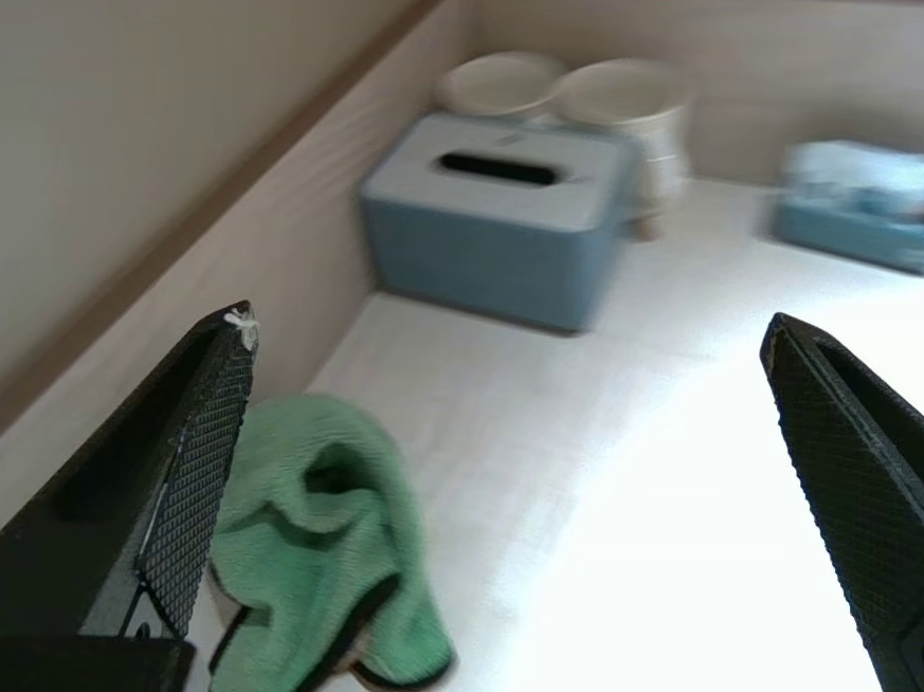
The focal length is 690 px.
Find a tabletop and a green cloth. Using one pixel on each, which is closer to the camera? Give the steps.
Tabletop: pixel (669, 473), depth ≈ 39.3 cm
Green cloth: pixel (320, 535), depth ≈ 33.8 cm
Depths: 33.8 < 39.3
Closer to the camera: green cloth
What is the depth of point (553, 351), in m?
0.463
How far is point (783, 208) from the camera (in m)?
0.506
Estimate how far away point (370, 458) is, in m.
0.329
